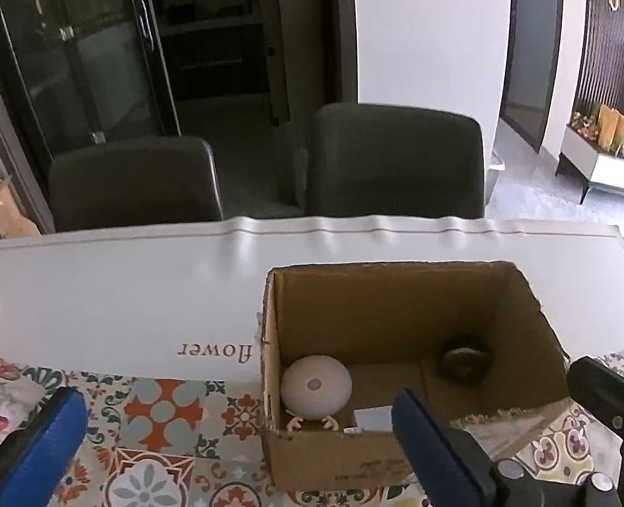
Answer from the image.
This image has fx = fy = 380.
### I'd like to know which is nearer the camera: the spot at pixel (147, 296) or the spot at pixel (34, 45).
spot at pixel (147, 296)

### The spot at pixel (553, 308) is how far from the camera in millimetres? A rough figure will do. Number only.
479

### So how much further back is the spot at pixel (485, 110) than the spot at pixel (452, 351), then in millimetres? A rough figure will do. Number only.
973

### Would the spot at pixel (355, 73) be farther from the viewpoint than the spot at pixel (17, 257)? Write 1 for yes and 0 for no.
1

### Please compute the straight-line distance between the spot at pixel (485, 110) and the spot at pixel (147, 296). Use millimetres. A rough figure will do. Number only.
1423

